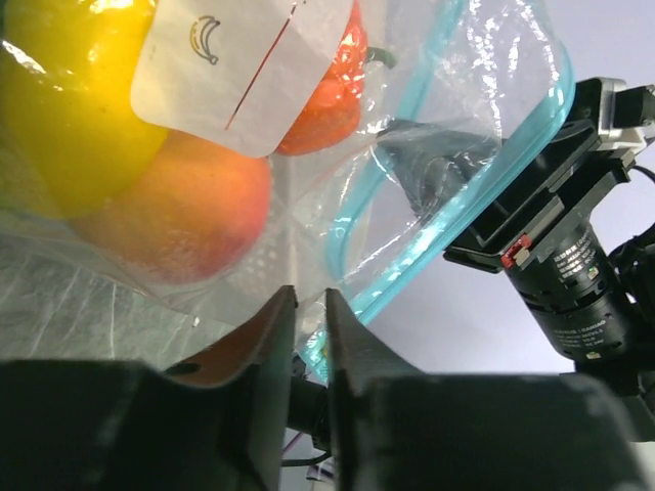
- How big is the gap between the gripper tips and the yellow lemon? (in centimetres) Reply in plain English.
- Distance from the claw tips to the yellow lemon is estimated at 8.7 cm.
